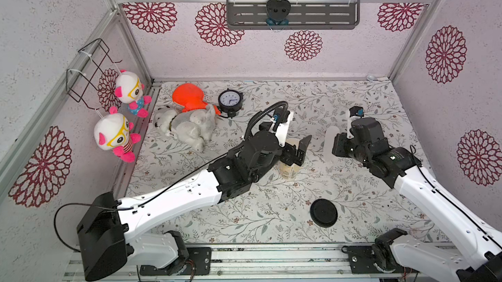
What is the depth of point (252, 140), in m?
0.53
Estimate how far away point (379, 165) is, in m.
0.56
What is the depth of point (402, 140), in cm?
102.6
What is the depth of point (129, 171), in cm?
95.4
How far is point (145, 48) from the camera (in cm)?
113.9
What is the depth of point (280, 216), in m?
0.84
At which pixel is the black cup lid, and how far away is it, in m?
(323, 212), 0.838 m
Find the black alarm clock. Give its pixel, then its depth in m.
(230, 101), 1.118 m
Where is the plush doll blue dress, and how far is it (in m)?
(129, 88), 0.947 m
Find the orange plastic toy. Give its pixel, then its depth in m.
(190, 96), 1.081 m
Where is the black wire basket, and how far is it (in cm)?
(84, 81), 77.0 cm
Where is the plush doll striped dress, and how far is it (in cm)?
(112, 131), 81.6 cm
